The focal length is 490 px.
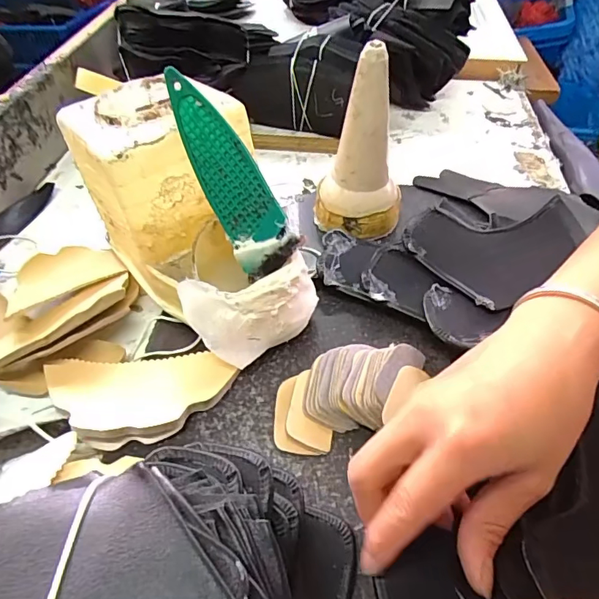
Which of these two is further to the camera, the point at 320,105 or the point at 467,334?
the point at 320,105

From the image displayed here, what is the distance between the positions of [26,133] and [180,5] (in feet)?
1.018

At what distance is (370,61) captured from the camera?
1.074 ft

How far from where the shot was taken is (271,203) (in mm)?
303

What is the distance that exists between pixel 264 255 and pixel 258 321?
0.044m

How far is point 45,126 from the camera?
50.1cm

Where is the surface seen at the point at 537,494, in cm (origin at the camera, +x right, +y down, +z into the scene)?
(10.3, 8.4, 21.0)

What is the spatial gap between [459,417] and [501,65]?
614 mm

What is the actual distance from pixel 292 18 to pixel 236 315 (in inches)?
26.68

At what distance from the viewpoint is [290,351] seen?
33.1cm

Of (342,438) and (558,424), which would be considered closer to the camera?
(558,424)

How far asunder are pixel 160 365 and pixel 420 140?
0.404 meters

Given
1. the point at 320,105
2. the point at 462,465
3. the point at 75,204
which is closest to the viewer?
the point at 462,465

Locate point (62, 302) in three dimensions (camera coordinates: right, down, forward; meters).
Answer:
(-0.176, 0.003, 0.361)

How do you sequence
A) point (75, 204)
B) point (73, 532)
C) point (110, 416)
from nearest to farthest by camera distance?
point (73, 532) < point (110, 416) < point (75, 204)

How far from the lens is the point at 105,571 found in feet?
0.543

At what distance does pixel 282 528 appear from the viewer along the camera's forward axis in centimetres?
22.3

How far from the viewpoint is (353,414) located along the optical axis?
28.4 centimetres

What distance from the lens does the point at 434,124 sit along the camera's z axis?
58.4cm

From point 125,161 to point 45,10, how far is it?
2.250 m

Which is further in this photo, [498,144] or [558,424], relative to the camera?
[498,144]

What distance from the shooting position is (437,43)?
21.71 inches

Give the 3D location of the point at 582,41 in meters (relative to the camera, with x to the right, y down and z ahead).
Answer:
(1.099, -1.001, 1.890)
